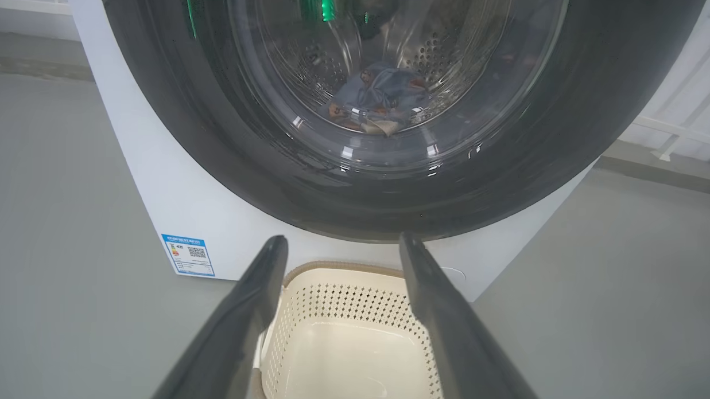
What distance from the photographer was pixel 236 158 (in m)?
0.299

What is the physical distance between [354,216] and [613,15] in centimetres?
30.7

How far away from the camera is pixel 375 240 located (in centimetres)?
38.1

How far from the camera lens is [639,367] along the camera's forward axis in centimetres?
53.3

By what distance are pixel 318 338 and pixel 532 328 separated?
1.418 feet

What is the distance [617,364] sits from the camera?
53.1 cm

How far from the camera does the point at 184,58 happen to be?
0.794 feet

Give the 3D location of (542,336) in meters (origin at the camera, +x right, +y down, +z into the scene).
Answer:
(0.374, 0.275, 0.556)

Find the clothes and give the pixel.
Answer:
(380, 98)

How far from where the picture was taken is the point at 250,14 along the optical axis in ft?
0.837

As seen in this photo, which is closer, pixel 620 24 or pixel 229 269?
pixel 620 24

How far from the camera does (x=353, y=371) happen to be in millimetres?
469

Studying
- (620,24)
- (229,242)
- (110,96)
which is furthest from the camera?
(229,242)

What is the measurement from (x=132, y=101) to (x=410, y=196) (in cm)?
32.9

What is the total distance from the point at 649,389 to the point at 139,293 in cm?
95.7

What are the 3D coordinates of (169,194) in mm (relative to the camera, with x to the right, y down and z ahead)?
(-252, -7, 373)

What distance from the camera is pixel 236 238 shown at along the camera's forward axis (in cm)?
43.5

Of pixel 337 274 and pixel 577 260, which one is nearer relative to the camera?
pixel 337 274
